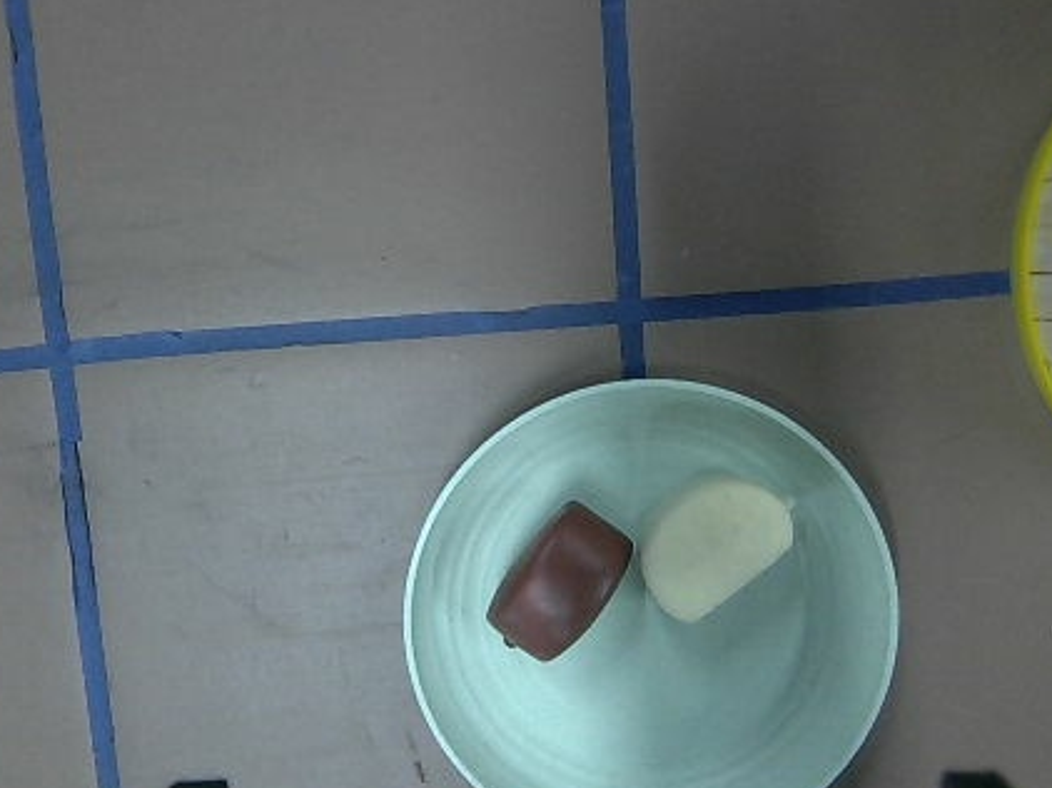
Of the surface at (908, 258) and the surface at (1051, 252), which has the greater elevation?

surface at (1051, 252)

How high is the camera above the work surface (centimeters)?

47.5

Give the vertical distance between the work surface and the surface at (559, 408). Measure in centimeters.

2.0

